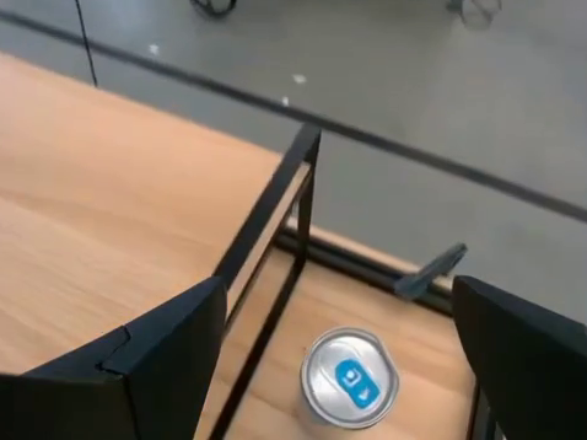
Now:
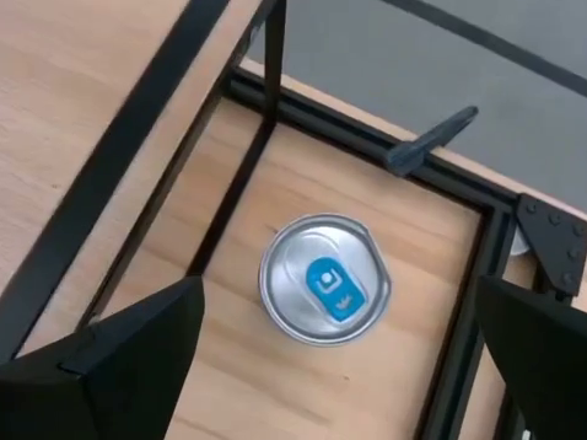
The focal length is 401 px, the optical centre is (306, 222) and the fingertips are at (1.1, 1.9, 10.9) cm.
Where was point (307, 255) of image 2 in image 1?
[335, 358]
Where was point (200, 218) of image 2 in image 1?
[245, 342]
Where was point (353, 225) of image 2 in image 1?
[367, 335]
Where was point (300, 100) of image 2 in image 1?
[323, 244]
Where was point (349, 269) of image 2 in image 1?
[366, 367]
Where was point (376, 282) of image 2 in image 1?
[387, 377]
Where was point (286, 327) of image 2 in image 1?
[324, 415]
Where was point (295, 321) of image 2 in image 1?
[330, 410]
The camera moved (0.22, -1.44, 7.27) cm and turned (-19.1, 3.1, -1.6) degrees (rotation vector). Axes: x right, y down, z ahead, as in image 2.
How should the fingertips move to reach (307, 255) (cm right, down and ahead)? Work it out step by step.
In image 1: (335, 358)
Lens distortion: small
With the camera's turn undone = (335, 358) rotated by (19.1, -3.1, 1.6) degrees = (310, 220)
Disparity in y = 220 - 255 = -35 px
Pixels from centre = 220 - 222 = -2 px
Depth = (focal length * move down - pixels from centre * move ahead) / disparity = (401 * (-1.44) - (-2) * 7.27) / (-35) = (-577.44 - (-14.54)) / (-35) = -562.9 / (-35) = 16.1 cm
Right of the camera = (x - centre x) * depth / focal length = (307 - 306) * 16.1 / 401 = 0.0 cm
Down from the camera = (y - centre y) * depth / focal length = (255 - 222) * 16.1 / 401 = 1.3 cm
From the fingertips = (right, down, depth) - fingertips = (0.0, 1.3, 16.1) - (1.1, 1.9, 10.9) = (-1.1, -0.6, 5.2) cm
If I closed now, would that point be between the fingertips? no
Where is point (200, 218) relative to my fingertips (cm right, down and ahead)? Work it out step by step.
In image 1: (245, 342)
Lens distortion: small
With the camera's turn undone = (245, 342) rotated by (19.1, -3.1, 1.6) degrees = (224, 203)
Disparity in x = 224 - 200 = 24 px
Pixels from centre = 224 - 306 = -82 px
Depth = (focal length * move right - pixels from centre * move ahead) / disparity = (401 * 0.22 - (-82) * 7.27) / 24 = (88.22 - (-596.14)) / 24 = 684.36 / 24 = 28.5 cm
Right of the camera = (x - centre x) * depth / focal length = (200 - 306) * 28.5 / 401 = -7.5 cm
Down from the camera = (y - centre y) * depth / focal length = (218 - 222) * 28.5 / 401 = -0.3 cm
From the fingertips = (right, down, depth) - fingertips = (-7.5, -0.3, 28.5) - (1.1, 1.9, 10.9) = (-8.6, -2.2, 17.6) cm
If I closed now, would that point be between the fingertips? no
